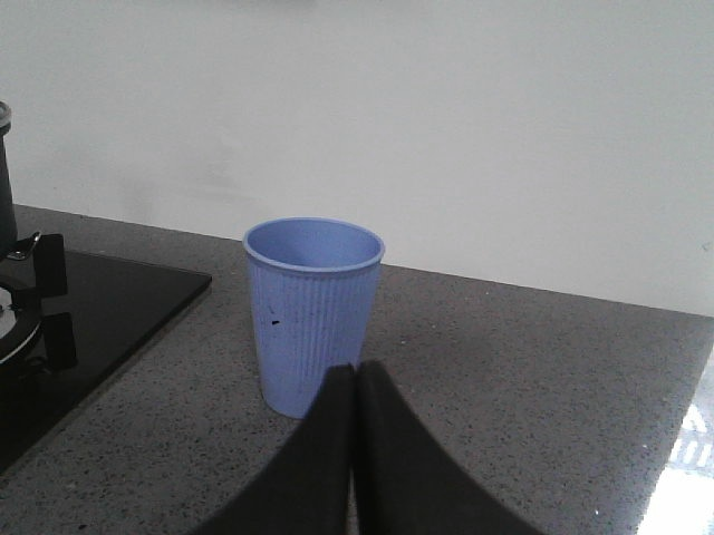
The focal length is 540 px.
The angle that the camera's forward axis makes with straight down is 66°.
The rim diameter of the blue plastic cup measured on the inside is 8 cm.
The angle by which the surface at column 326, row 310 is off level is 83°.
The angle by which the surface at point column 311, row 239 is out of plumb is 16°.
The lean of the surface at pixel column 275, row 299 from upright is 8°.
